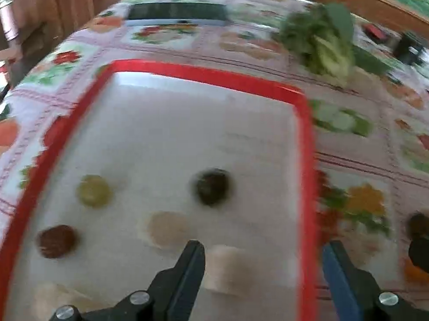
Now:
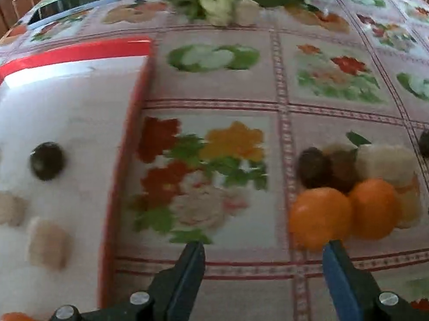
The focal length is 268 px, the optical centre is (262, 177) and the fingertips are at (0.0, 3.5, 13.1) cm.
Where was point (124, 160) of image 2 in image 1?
[306, 204]
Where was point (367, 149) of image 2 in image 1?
out of view
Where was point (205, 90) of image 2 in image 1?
[340, 150]
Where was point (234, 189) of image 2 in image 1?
[371, 236]
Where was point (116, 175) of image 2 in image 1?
[304, 217]
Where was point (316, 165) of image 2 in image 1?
[422, 225]
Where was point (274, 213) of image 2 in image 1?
[396, 258]
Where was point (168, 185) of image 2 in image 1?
[326, 228]
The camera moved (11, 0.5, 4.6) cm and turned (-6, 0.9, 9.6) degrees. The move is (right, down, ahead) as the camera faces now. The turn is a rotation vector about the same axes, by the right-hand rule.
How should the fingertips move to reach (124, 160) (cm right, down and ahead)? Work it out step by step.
In image 1: (306, 204)
Lens distortion: too large to triangulate
Estimated depth: about 14.2 cm
Right of the camera: about -8.1 cm
Down from the camera: about -1.0 cm
From the fingertips = (right, down, depth) - fingertips = (-8.1, -1.0, 14.2) - (0.0, 3.5, 13.1) = (-8.1, -4.5, 1.1) cm
Between the fingers? no
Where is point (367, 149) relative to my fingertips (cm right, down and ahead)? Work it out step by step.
In image 1: out of view, so can't triangulate
Estimated depth: about 16.8 cm
Right of the camera: about 6.9 cm
Down from the camera: about -1.9 cm
From the fingertips = (right, down, depth) - fingertips = (6.9, -1.9, 16.8) - (0.0, 3.5, 13.1) = (6.9, -5.4, 3.7) cm
Between the fingers? no
